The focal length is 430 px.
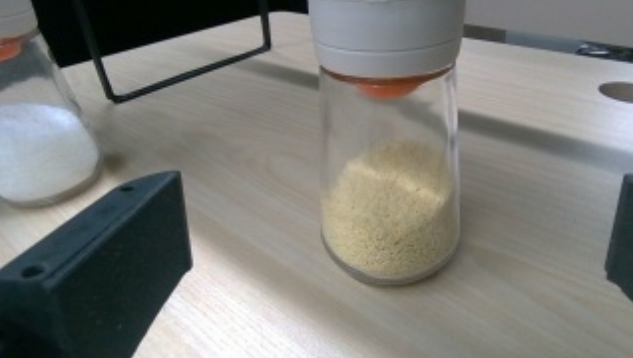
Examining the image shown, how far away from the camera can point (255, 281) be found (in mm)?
205

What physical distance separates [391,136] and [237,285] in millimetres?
102

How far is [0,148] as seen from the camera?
250 mm

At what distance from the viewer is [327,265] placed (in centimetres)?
20.9

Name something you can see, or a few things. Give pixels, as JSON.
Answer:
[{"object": "yellow-grain jar", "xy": [389, 116]}, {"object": "white-grain jar", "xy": [6, 84]}]

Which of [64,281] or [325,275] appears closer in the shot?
[64,281]

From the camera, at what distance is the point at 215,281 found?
0.688ft

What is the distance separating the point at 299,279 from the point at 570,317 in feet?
0.38

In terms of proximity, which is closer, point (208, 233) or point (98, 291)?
point (98, 291)

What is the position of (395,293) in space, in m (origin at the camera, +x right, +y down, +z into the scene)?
(0.035, 0.050, 0.191)

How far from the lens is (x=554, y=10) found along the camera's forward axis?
1.40 m

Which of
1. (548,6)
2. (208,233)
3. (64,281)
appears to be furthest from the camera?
(548,6)

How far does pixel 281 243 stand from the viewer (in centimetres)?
22.4

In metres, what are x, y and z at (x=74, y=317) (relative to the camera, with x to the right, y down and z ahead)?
(-0.035, 0.020, 0.067)

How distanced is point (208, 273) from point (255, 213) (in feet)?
0.15

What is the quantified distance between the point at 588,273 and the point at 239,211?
17.9 cm

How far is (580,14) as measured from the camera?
52.75 inches

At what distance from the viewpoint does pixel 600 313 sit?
171 millimetres
